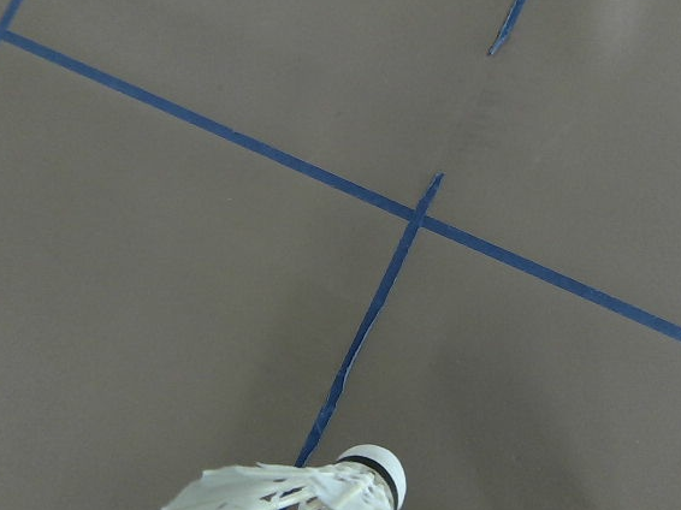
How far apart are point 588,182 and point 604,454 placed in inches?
8.06

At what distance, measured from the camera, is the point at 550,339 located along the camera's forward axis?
422 mm

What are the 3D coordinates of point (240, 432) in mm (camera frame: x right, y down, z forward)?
(-78, 138, 435)

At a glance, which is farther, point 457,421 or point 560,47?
point 560,47

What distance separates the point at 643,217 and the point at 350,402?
0.265 m

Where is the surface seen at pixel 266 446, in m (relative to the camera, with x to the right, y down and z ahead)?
(-0.057, 0.148, 0.431)

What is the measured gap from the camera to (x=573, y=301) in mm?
425

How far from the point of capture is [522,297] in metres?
0.429

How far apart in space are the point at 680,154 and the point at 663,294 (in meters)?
0.110

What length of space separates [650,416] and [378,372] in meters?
0.201

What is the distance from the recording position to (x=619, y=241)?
429mm

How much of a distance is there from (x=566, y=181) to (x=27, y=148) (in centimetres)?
44.6

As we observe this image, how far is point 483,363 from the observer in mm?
424

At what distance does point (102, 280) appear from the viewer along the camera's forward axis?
465 mm

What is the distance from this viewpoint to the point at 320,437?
16.86 inches

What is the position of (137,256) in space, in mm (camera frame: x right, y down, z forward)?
(-165, 2, 465)

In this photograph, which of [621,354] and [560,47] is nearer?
[621,354]

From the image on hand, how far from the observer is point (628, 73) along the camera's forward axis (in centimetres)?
44.9

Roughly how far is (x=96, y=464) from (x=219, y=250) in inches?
7.64

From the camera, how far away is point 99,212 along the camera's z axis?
47.4 centimetres
